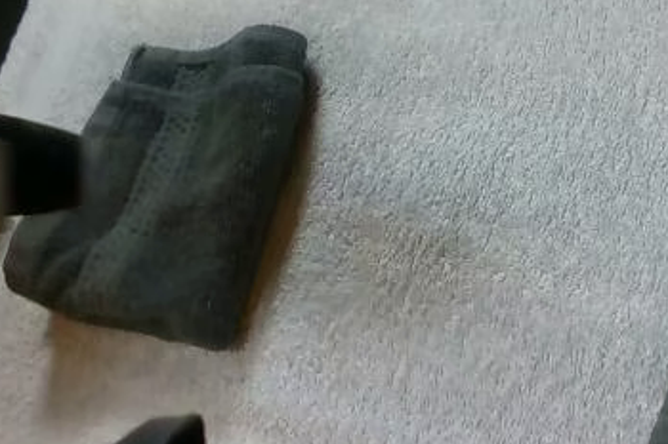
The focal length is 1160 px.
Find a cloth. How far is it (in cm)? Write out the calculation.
Location: (189, 138)
Opposite edges: (114, 327), (190, 53)
Size in the image = √((190 - 114)² + (327 - 53)²) = 284 px
True size ≈ 14.7 cm
Depth = focal length · true size / size in the image = 1160 · 14.7 / 284 = 60.0 cm
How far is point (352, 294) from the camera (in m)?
0.522
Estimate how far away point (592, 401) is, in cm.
44.4
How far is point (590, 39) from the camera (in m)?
0.506
